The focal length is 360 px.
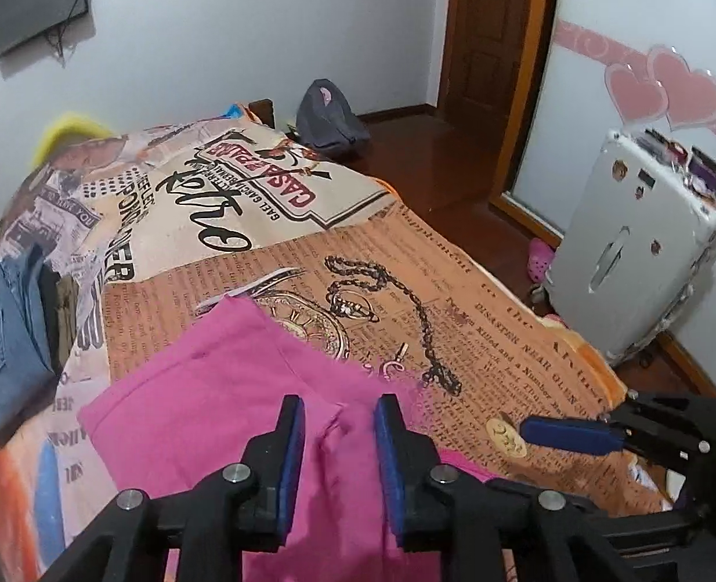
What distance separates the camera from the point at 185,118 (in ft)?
4.391

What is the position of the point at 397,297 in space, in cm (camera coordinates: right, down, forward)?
(4.2, 0.7, 37.2)

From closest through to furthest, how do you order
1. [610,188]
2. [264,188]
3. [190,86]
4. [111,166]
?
[264,188] < [111,166] < [610,188] < [190,86]

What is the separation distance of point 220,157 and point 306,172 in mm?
148

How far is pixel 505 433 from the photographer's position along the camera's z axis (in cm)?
24.8

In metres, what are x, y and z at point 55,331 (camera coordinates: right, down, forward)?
(-0.357, 0.040, 0.307)

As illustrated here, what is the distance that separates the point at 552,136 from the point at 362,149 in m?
0.982

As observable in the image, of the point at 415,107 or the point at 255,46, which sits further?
the point at 415,107

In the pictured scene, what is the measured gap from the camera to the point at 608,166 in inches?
26.48

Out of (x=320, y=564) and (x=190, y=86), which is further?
(x=190, y=86)

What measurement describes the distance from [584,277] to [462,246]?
50.0 centimetres

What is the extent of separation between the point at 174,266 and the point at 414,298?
0.872 ft

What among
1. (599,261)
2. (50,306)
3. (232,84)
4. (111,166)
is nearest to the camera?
(50,306)

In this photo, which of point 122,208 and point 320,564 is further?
point 122,208

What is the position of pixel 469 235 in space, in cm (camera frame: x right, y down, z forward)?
(43.1, -21.9, 132.0)

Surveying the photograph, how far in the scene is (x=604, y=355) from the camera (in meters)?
0.808

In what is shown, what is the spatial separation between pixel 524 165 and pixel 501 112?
2.500 feet

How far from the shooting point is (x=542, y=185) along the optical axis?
3.926 ft

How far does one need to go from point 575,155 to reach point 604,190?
1.315 ft

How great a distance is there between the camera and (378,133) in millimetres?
1927

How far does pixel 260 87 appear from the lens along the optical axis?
147.2cm

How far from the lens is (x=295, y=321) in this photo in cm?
33.2

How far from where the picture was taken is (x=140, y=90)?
1.111m
